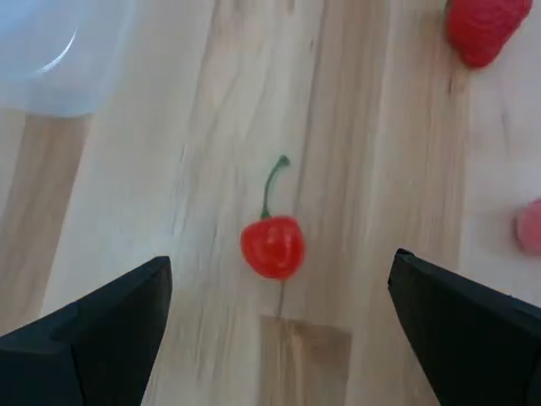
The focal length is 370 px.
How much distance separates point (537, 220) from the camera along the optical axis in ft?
0.524

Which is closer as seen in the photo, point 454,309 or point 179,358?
point 454,309

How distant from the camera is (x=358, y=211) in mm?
167

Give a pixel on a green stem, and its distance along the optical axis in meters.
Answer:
(266, 208), 0.162 meters

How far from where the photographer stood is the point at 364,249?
0.164 meters

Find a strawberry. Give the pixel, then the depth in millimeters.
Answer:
[485, 27], 172 millimeters

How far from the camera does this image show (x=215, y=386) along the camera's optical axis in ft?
0.479

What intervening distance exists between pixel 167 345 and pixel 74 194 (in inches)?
3.00

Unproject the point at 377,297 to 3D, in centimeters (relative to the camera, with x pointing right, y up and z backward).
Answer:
(4.6, -4.1, -16.0)

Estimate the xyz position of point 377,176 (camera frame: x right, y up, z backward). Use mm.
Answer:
(48, 12, -171)

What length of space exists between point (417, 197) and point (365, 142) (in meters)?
0.034

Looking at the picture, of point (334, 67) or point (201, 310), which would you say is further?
point (334, 67)

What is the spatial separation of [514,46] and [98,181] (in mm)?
214

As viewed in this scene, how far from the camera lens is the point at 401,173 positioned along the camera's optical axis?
17.3cm

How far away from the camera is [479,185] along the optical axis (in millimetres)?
176

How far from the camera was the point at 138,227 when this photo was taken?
0.507 feet

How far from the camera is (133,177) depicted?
158mm

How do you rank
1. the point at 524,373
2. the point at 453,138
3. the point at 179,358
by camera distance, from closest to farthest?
the point at 524,373 < the point at 179,358 < the point at 453,138

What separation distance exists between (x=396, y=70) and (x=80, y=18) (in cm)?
15.5
